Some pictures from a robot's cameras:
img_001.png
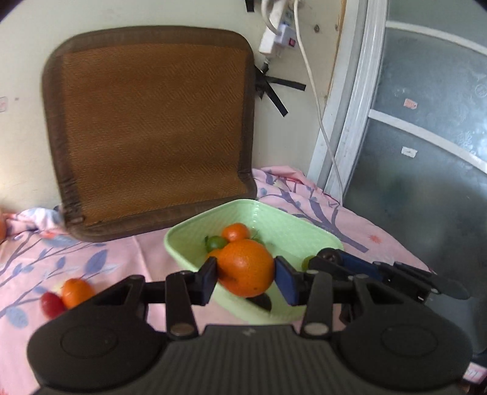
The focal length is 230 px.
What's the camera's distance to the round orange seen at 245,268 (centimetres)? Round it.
roughly 13 cm
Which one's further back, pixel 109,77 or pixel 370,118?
pixel 370,118
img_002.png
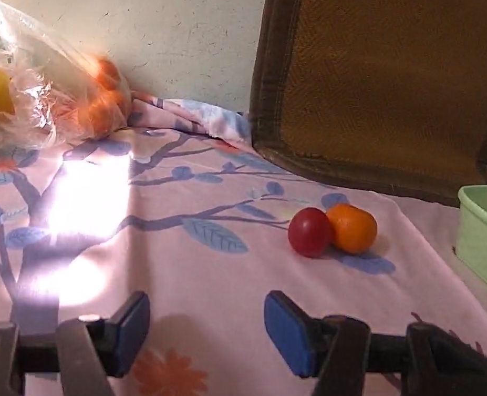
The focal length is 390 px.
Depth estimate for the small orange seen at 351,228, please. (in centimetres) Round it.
roughly 25 cm
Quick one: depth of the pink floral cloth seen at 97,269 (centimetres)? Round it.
roughly 18 cm
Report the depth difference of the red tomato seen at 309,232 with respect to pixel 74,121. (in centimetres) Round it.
roughly -6 cm
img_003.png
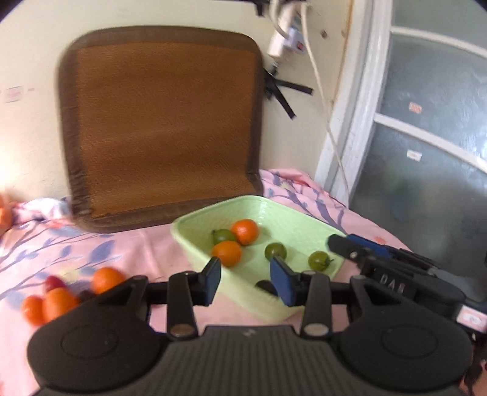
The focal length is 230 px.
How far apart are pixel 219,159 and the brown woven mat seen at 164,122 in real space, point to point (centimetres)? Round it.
roughly 13 cm
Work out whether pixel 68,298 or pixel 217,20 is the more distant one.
pixel 217,20
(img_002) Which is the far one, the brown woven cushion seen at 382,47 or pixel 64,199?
the brown woven cushion seen at 382,47
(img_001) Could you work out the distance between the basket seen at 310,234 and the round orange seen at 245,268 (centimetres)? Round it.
roughly 19 cm
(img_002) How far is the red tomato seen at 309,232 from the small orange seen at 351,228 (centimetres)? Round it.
roughly 3 cm
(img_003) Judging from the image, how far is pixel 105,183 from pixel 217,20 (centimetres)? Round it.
roughly 35 cm
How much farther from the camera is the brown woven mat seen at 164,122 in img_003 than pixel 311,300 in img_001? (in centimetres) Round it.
26 cm
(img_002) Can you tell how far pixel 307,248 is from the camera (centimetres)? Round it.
roughly 24 cm
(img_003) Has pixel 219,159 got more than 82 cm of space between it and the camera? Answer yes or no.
no
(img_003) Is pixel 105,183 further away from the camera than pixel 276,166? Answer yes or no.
no
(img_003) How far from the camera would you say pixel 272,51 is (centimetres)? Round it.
roughly 37 cm
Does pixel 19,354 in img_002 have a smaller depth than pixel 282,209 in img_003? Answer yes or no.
yes
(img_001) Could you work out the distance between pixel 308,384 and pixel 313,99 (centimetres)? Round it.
roughly 62 cm
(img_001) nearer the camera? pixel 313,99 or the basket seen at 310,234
the basket seen at 310,234
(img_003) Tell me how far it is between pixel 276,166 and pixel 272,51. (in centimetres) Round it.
roughly 28 cm
